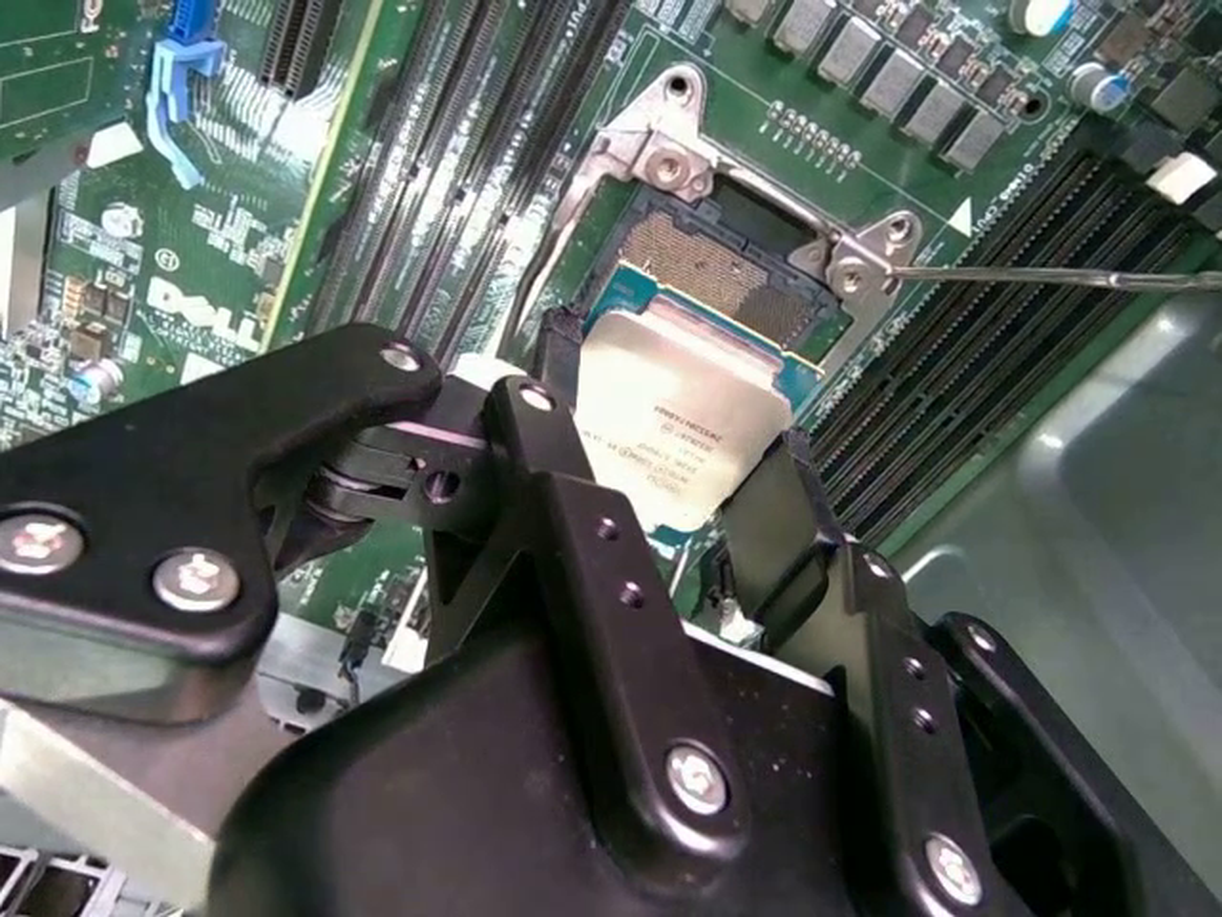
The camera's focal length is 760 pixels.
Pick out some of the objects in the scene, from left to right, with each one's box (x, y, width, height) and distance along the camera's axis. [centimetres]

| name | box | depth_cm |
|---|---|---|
| green motherboard | [0, 0, 1222, 630] | 15.4 |
| cylindrical capacitor | [67, 359, 57, 48] | 18.1 |
| cylindrical capacitor | [101, 203, 42, 38] | 16.3 |
| blue plastic clip | [145, 38, 80, 151] | 13.9 |
| black RAM slot | [260, 0, 82, 99] | 13.4 |
| metal CPU socket bracket | [514, 63, 408, 313] | 14.7 |
| black RAM slot | [815, 126, 380, 417] | 17.8 |
| cylindrical capacitor | [1069, 63, 61, 52] | 13.8 |

